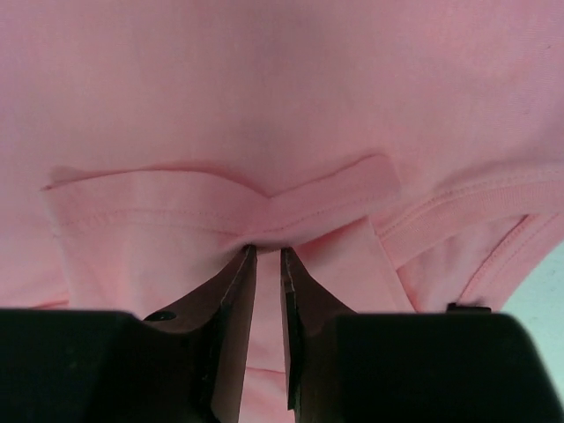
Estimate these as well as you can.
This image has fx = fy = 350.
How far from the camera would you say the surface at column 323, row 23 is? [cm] 12.3 centimetres
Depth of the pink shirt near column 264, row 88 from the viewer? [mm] 135 millimetres
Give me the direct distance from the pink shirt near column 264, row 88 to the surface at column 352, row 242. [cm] 7.6 centimetres
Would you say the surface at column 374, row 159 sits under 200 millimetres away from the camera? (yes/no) Yes
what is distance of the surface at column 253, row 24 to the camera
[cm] 12.5 centimetres
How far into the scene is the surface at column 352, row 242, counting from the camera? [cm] 15.7 centimetres
